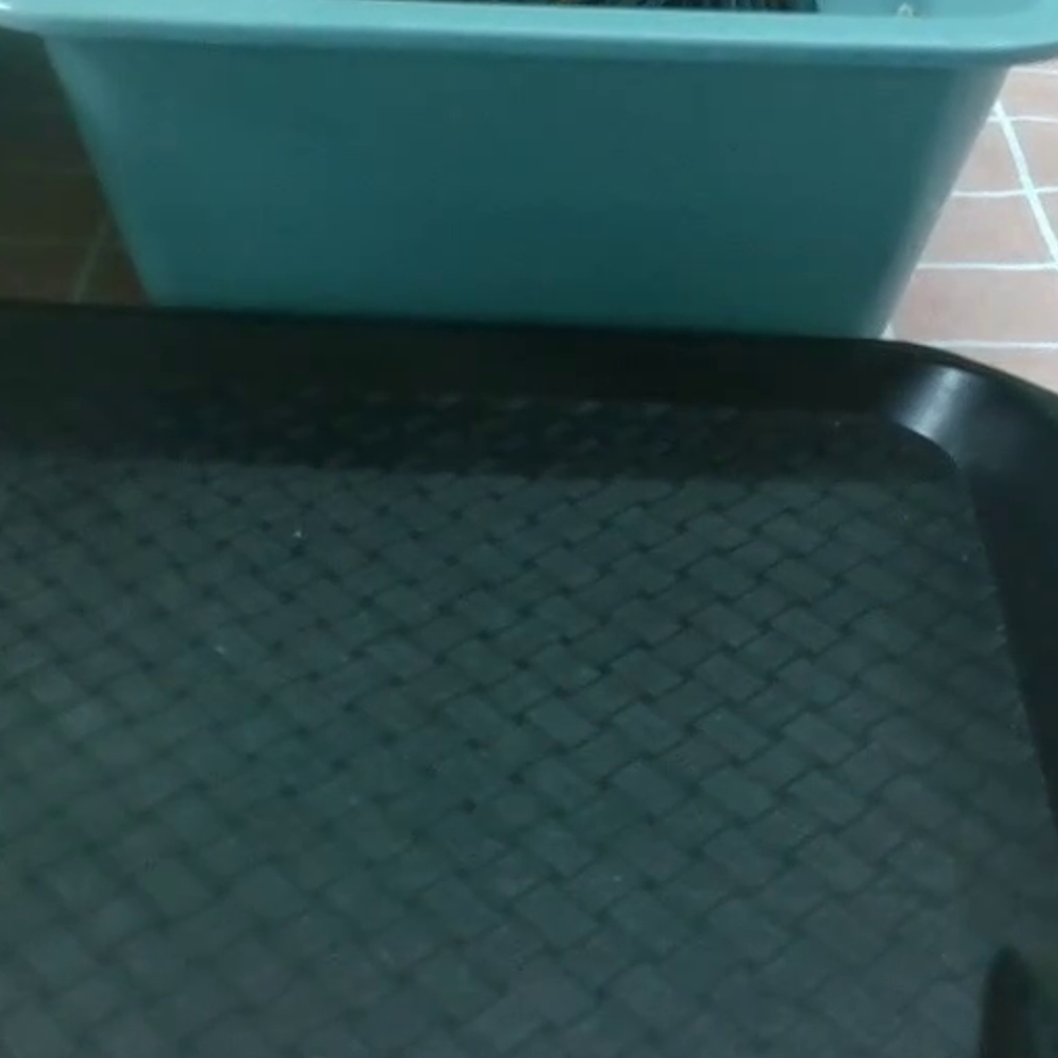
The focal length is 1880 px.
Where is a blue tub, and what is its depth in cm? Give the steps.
Pixel: (510, 173)
Endpoints: (55, 70), (1009, 70)
Size in pixels = 1009 − 55 = 954 px
True size ≈ 18.6 cm
Depth = focal length × true size / size in pixels = 1880 × 18.6 / 954 = 36.7 cm
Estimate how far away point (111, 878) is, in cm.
30.6
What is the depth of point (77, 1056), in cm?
28.0
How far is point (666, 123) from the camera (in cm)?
38.2
